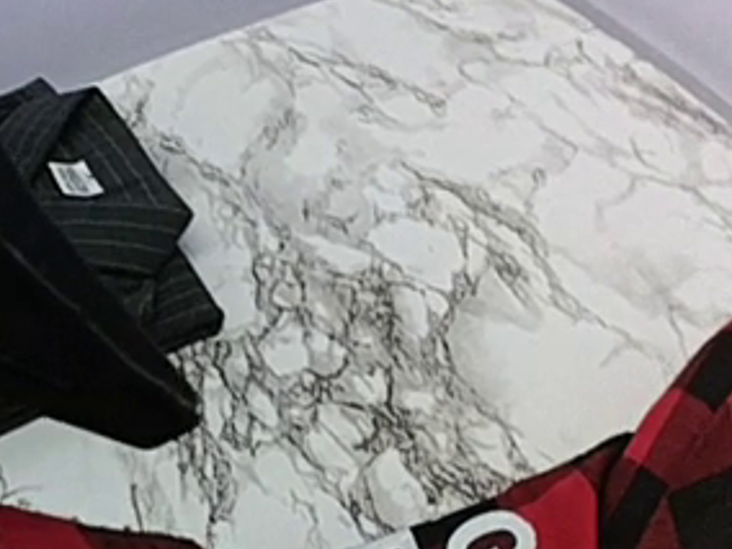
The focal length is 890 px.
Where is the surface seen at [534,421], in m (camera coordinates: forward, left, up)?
(0.399, -0.078, -0.065)

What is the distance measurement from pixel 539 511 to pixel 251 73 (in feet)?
1.218

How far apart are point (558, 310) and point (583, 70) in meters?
0.223

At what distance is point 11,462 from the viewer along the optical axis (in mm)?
385

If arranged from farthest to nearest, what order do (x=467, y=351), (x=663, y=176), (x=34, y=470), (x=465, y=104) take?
(x=465, y=104) → (x=663, y=176) → (x=467, y=351) → (x=34, y=470)

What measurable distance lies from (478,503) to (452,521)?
0.026 metres

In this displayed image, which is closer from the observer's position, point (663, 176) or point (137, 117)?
point (663, 176)

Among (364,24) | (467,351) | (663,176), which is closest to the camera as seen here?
(467,351)

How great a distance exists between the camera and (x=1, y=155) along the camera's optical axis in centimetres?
8.5

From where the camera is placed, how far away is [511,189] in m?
0.508

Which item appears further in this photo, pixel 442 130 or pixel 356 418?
pixel 442 130

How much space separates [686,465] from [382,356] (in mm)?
155

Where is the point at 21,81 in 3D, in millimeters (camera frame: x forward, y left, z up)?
(621, 251, 150)

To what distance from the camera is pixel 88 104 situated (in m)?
0.525

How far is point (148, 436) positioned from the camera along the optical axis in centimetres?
10.6

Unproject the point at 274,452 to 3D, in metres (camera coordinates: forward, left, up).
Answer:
(0.388, 0.040, -0.079)

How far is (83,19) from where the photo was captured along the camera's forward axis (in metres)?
0.624

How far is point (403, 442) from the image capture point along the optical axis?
1.287 feet

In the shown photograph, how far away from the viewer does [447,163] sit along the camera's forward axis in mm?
525

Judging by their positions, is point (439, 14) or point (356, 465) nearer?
point (356, 465)

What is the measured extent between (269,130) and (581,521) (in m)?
0.322

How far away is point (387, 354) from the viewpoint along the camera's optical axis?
0.427 meters

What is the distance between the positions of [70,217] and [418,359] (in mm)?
191
